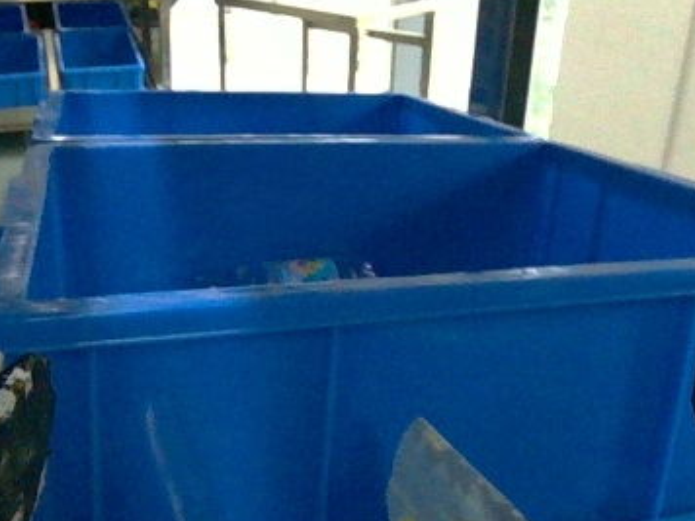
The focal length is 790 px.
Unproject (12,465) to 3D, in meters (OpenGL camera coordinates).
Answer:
(-0.037, -0.023, -0.087)

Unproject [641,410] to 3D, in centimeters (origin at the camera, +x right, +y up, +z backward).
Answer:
(15.0, -7.6, -41.2)

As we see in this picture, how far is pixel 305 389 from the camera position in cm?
33.8

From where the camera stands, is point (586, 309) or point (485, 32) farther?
point (485, 32)

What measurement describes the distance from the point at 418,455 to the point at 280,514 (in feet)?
0.350

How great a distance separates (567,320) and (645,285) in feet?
0.137

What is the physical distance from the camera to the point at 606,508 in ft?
1.399

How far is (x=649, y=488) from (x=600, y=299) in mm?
129

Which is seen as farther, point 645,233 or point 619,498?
point 645,233

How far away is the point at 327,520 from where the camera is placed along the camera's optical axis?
1.211 ft

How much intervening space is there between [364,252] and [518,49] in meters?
0.317

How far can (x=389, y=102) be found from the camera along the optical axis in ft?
3.280

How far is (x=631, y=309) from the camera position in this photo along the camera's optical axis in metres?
0.387

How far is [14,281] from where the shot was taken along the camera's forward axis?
12.15 inches

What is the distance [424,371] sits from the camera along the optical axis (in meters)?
0.355

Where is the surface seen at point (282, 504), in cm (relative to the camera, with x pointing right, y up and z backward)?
(-2.9, -10.9, -35.8)

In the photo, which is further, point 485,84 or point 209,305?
point 485,84

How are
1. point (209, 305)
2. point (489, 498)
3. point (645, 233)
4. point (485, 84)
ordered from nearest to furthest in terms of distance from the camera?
point (489, 498) → point (209, 305) → point (645, 233) → point (485, 84)

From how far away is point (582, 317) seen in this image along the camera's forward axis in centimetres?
37.7

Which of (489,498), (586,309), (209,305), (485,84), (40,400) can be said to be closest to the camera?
(40,400)

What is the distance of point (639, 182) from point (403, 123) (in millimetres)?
407

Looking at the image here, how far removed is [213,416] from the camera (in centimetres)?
32.8

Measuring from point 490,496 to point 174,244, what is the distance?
44.3 cm
